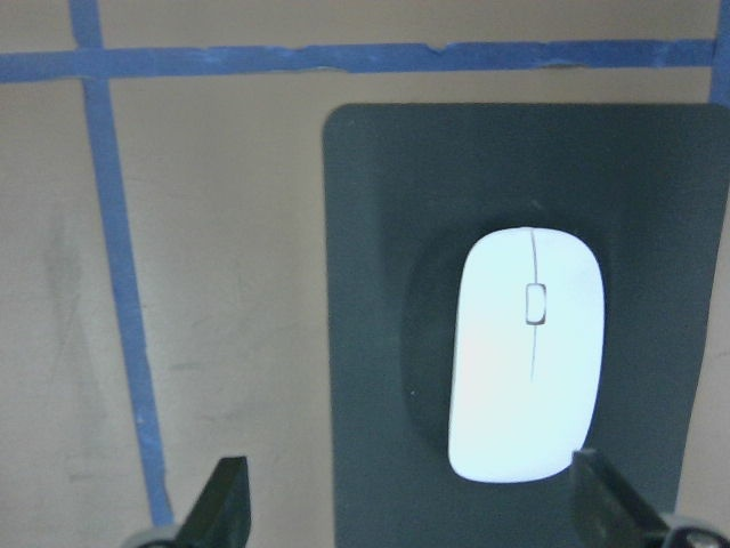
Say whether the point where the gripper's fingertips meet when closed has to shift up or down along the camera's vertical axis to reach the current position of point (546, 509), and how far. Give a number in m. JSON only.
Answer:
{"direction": "down", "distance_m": 0.055}

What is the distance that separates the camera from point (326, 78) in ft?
0.641

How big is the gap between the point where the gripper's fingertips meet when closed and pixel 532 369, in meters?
0.071

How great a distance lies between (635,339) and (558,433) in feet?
0.181

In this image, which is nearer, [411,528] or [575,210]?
[575,210]

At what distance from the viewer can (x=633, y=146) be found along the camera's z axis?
0.208 m

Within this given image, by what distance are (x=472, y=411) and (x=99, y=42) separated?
0.194m

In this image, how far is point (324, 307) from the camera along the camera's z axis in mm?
219

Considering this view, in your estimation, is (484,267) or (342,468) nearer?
(484,267)

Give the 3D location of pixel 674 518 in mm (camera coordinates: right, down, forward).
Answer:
(150, 120, 258)

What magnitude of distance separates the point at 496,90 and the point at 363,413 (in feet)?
0.471

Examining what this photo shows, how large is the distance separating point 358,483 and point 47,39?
217 millimetres

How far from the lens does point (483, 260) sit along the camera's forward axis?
200 millimetres

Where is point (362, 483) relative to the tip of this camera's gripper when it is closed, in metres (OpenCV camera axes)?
(-0.014, 0.038, 0.082)

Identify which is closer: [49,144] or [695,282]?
[49,144]

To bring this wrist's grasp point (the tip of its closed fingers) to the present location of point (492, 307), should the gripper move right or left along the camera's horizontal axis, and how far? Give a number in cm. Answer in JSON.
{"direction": "right", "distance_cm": 3.5}

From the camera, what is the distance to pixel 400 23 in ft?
0.629

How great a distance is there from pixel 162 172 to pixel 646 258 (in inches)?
7.77

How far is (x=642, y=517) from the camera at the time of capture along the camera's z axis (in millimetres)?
110

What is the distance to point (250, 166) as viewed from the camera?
0.663ft

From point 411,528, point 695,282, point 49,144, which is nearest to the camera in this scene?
point 49,144

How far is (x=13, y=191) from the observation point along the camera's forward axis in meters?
0.199

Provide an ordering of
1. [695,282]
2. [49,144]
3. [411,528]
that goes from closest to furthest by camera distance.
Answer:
[49,144]
[695,282]
[411,528]

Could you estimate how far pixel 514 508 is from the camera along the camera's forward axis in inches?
9.90

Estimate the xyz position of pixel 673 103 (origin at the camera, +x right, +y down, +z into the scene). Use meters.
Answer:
(0.119, -0.066, 0.205)

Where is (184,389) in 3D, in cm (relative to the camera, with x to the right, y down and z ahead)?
(-7.8, 4.9, 22.5)

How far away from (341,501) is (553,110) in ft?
0.628
